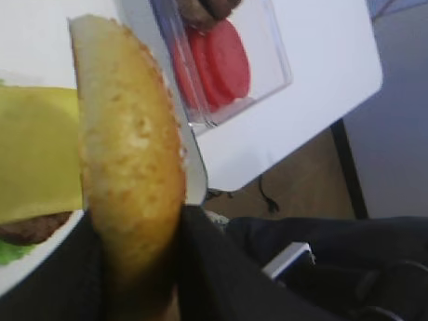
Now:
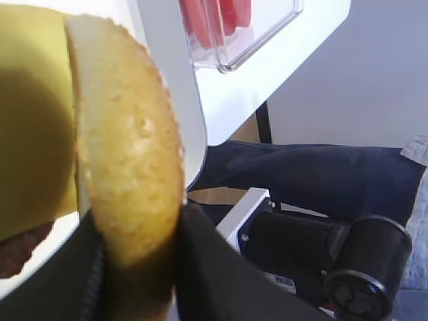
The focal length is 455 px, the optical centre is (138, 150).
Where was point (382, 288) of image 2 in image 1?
out of view
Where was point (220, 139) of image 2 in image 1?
[234, 185]
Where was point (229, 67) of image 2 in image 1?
[215, 123]
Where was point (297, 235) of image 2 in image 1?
[330, 281]
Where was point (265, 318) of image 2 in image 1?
on the gripper
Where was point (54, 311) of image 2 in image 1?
on the gripper
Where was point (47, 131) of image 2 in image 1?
[66, 156]
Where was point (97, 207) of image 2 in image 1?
moved
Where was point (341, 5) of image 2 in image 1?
[370, 77]
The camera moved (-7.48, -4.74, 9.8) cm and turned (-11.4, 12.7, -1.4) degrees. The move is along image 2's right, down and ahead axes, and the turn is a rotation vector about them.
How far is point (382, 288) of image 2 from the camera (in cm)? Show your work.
In image 1: out of view, so can't triangulate
Depth by eye ≈ 42.4 cm
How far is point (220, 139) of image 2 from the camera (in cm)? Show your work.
In image 1: (234, 185)
Lens distortion: small
Corrected for the turn = (234, 185) rotated by (11.4, -12.7, 1.4) degrees = (132, 95)
Disparity in x = 132 - 220 = -88 px
Pixels from centre = 132 - 138 = -6 px
Depth = (focal length · move right - pixels from centre · move ahead) / disparity = (455 · (-7.48) - (-6) · 9.8) / (-88) = (-3403.4 - (-58.8)) / (-88) = -3344.6 / (-88) = 38.0 cm
